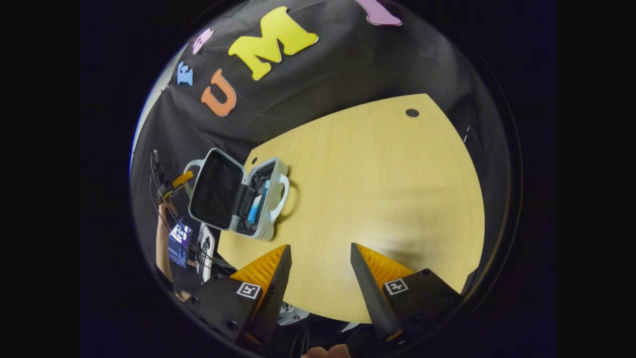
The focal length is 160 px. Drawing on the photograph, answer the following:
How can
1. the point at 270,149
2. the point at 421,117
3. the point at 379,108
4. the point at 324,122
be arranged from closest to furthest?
the point at 421,117 → the point at 379,108 → the point at 324,122 → the point at 270,149

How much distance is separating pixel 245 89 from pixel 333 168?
1.901ft

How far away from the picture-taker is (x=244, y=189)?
24.17 inches

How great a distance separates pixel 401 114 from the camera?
0.44 meters

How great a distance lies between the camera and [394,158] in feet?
1.27

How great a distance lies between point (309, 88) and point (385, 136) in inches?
14.44

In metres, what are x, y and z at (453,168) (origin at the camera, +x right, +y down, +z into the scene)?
(0.328, -0.036, 0.279)

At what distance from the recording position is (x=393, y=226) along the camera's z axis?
0.995 feet

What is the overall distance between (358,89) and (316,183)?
0.44 metres

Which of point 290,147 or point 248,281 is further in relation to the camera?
point 290,147

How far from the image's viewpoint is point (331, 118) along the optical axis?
0.64m

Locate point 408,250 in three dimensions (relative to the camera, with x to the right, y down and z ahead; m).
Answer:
(0.184, 0.160, 0.257)

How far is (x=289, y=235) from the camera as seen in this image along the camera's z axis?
0.45 m

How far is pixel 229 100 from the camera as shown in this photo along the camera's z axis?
0.62 meters

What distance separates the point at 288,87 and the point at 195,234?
1.40 m

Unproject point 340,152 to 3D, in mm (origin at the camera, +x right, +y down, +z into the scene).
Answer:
(69, -107, 507)

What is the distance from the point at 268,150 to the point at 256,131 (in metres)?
0.16

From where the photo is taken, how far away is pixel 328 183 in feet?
1.53

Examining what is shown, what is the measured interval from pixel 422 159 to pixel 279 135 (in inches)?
28.63

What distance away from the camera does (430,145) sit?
342 mm

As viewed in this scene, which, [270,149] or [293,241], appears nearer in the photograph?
[293,241]

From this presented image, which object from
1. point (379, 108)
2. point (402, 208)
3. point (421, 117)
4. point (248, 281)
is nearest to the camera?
point (248, 281)

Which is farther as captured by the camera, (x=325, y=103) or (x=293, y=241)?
(x=325, y=103)
